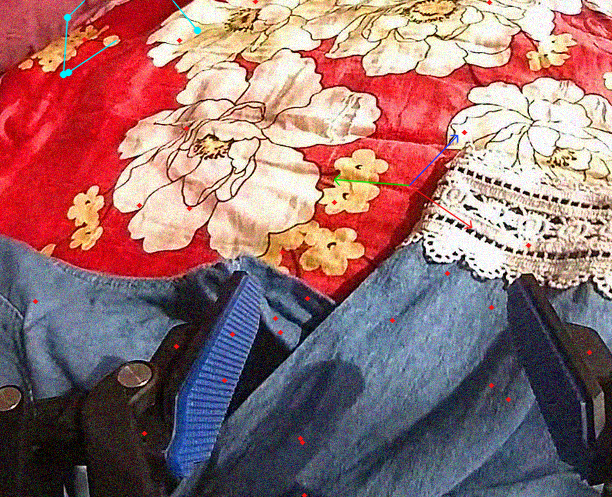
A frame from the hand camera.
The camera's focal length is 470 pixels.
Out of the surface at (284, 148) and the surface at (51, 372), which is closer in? Pretty sure it's the surface at (51, 372).
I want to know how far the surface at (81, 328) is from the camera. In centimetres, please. Around 20.5 cm.
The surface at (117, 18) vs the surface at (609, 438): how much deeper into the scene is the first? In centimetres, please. The gap is 39.1 cm.
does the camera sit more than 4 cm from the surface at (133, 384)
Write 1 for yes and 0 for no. 1
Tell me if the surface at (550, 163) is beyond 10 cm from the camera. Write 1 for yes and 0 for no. 1
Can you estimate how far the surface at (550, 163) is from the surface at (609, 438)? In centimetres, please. Just about 19.1 cm.
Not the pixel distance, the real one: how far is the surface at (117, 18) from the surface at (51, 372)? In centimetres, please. Straight line: 41.6 cm.
